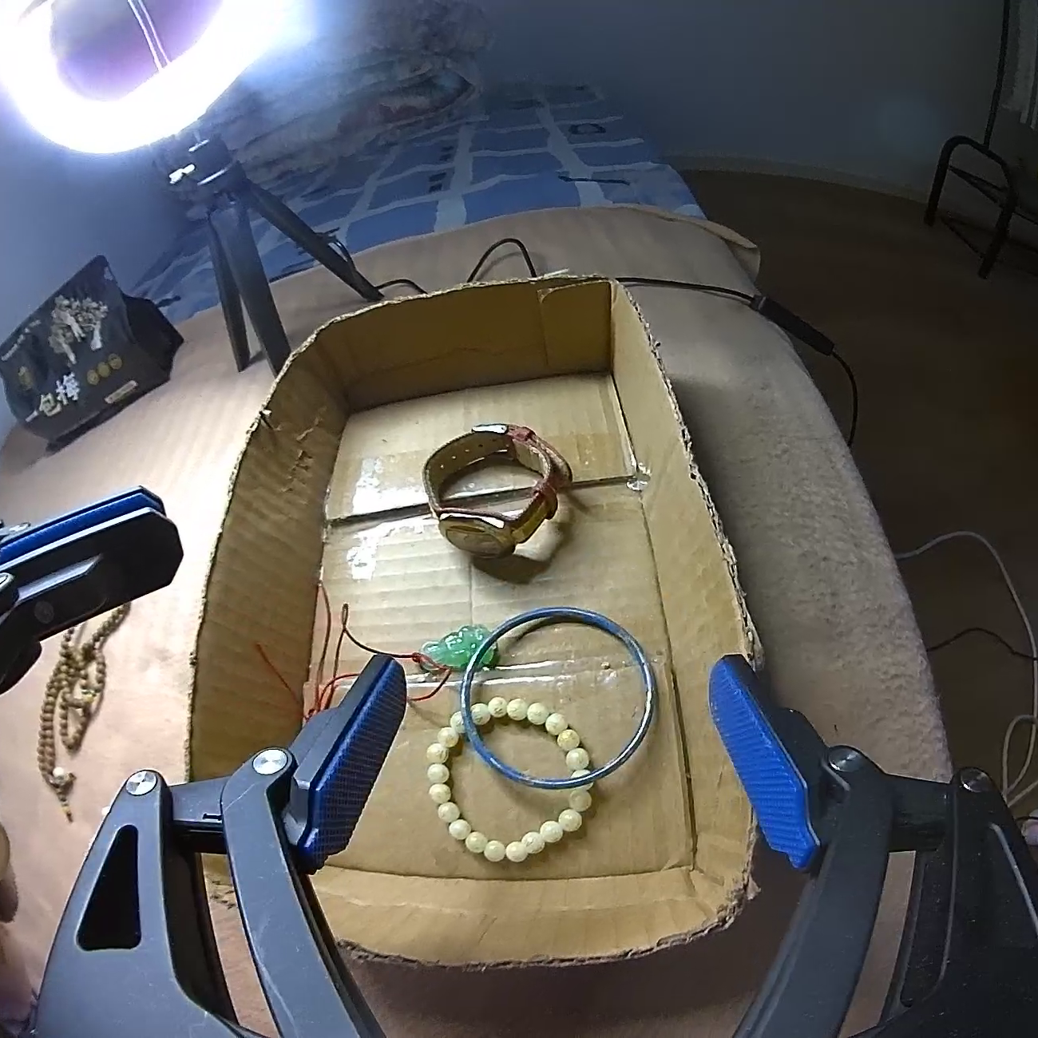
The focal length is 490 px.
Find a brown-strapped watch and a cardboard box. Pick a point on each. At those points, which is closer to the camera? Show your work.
Brown-strapped watch: at (477, 531), depth: about 19.7 cm
Cardboard box: at (552, 354), depth: about 25.3 cm
Comparison: 19.7 < 25.3
Closer to the camera: brown-strapped watch
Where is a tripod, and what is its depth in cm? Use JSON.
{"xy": [228, 196], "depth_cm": 19.6}
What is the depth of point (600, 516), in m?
0.22
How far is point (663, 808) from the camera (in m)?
0.15
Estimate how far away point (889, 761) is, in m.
0.15
